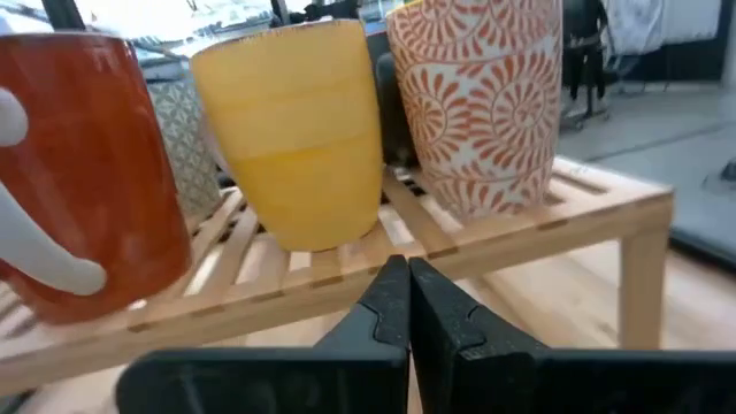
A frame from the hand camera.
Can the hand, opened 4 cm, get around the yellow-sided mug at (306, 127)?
no

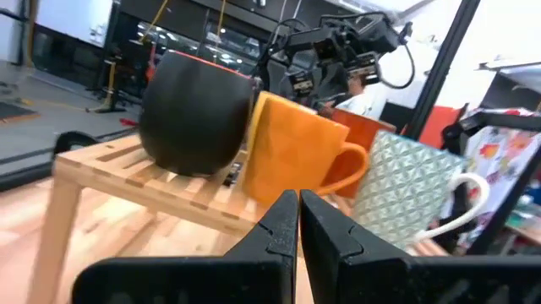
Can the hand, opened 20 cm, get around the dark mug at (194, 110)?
yes

